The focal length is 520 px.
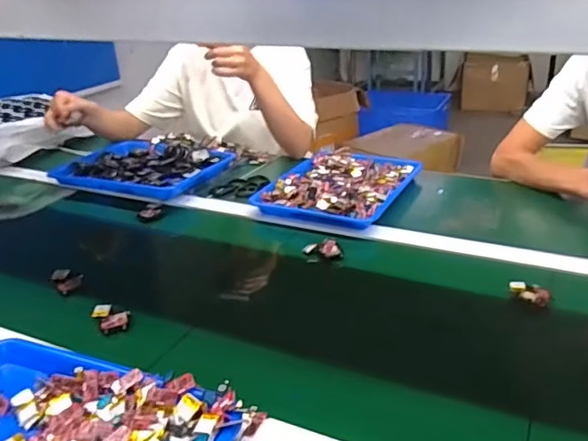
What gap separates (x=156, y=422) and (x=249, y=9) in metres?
0.365

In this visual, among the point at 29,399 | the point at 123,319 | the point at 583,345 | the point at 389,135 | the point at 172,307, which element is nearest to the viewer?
the point at 29,399

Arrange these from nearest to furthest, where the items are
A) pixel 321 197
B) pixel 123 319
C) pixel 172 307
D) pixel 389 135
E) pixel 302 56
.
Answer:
pixel 123 319 < pixel 321 197 < pixel 302 56 < pixel 172 307 < pixel 389 135

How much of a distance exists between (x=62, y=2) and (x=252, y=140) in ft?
3.000

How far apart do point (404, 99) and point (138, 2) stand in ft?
8.439

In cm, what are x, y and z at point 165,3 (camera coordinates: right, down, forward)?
(-9.4, -16.0, 39.6)

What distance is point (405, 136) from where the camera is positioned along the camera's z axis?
254.3cm

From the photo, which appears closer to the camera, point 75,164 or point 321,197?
point 321,197

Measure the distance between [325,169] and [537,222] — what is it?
43.0 cm

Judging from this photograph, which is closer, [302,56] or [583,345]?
[583,345]

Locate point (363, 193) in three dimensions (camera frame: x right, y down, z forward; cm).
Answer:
(12.4, -4.7, 91.5)

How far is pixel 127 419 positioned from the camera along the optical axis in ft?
1.597

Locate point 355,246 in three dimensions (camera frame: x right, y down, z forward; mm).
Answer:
(100, 41, 833)

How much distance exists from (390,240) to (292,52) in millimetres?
585

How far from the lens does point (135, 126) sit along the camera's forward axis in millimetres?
1322

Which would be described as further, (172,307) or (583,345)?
(172,307)

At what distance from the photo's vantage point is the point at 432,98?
264.2 cm

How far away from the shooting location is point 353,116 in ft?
8.515

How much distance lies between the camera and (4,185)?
1.193m

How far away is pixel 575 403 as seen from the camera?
98.0 centimetres

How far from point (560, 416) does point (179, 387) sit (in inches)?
32.23

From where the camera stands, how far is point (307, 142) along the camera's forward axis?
3.837 feet

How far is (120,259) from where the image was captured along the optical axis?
1.211m
